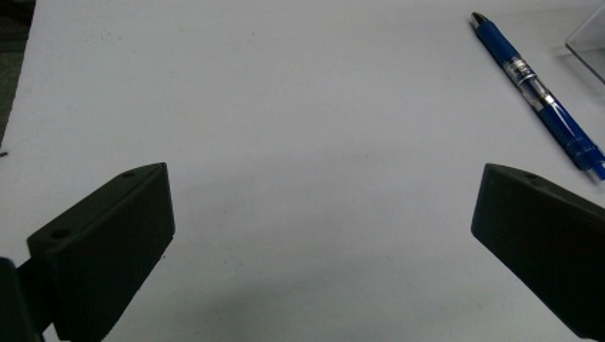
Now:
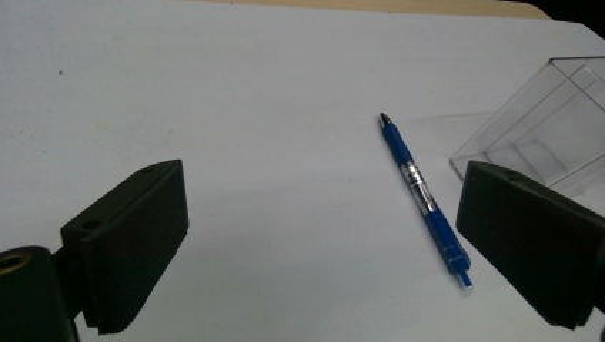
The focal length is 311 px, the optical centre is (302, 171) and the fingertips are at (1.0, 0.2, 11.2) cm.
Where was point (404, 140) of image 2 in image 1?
[505, 36]
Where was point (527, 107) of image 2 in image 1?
out of view
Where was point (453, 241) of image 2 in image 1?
[580, 133]
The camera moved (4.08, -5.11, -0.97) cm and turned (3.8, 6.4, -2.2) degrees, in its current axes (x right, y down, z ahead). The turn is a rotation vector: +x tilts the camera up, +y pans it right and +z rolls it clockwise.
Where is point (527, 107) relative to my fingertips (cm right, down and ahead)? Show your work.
In image 1: out of view, so can't triangulate
Depth: about 19.7 cm
Right of the camera: about 14.4 cm
Down from the camera: about -4.1 cm
From the fingertips = (right, down, depth) - fingertips = (14.4, -4.1, 19.7) - (1.0, 0.2, 11.2) = (13.4, -4.3, 8.5) cm
Would closing now pinch that exact spot? no
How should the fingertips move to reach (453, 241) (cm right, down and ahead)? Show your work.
In image 1: (580, 133)
Lens distortion: small
With the camera's turn undone = (580, 133) rotated by (-3.8, -6.4, 2.2) degrees = (523, 165)
Parallax in y = 165 - 241 = -76 px
Pixels from centre = 165 - 171 = -6 px
Depth = (focal length * move down - pixels from centre * move ahead) / parallax = (311 * (-5.11) - (-6) * (-0.97)) / (-76) = (-1589.21 - 5.82) / (-76) = -1595.03 / (-76) = 21.0 cm
Right of the camera = (x - centre x) * depth / focal length = (453 - 302) * 21.0 / 311 = 10.2 cm
Down from the camera = (y - centre y) * depth / focal length = (241 - 171) * 21.0 / 311 = 4.7 cm
From the fingertips = (right, down, depth) - fingertips = (10.2, 4.7, 21.0) - (1.0, 0.2, 11.2) = (9.2, 4.5, 9.8) cm
Would closing now pinch that exact spot? no
